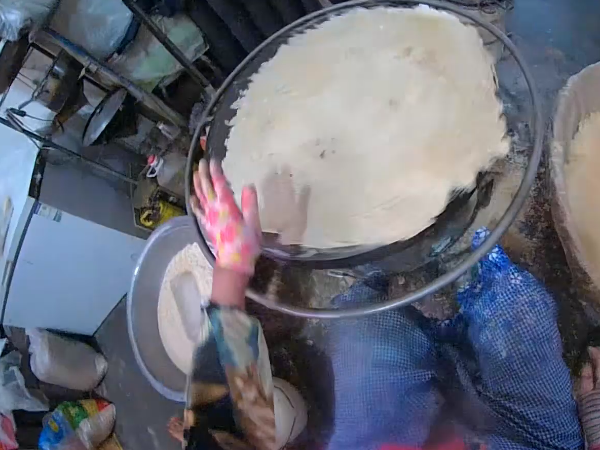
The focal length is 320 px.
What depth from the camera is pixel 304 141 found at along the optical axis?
1.911 feet

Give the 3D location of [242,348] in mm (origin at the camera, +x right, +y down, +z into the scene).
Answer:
(-76, 147, 363)

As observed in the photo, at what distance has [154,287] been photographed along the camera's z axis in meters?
1.020

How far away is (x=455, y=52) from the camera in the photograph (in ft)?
1.610

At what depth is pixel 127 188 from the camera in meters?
1.308

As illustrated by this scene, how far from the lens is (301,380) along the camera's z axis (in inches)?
36.72

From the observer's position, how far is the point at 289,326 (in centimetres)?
104.4

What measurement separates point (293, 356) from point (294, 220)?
0.603 meters

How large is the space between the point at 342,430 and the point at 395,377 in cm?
12.7

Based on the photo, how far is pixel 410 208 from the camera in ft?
1.485

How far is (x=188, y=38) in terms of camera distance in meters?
1.188

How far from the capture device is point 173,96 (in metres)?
1.273

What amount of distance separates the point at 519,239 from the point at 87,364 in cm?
227.7

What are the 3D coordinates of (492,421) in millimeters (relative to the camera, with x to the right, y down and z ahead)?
(238, 261, 297)

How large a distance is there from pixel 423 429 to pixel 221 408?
28.5 cm

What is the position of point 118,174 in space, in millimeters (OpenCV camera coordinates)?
(-874, -239, 1305)

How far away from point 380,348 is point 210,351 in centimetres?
28.8

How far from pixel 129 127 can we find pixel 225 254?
1253 millimetres
